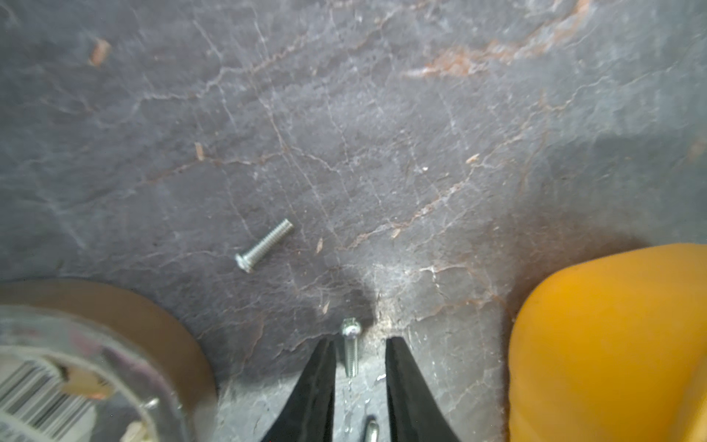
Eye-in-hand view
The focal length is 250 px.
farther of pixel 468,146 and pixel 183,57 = pixel 468,146
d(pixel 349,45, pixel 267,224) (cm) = 7.2
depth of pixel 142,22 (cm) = 8.0
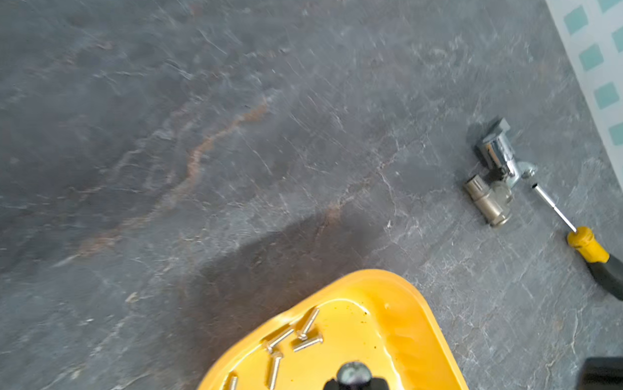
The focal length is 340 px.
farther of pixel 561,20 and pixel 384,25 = pixel 561,20
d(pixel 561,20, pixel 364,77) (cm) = 43.3
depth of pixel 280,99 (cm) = 29.5
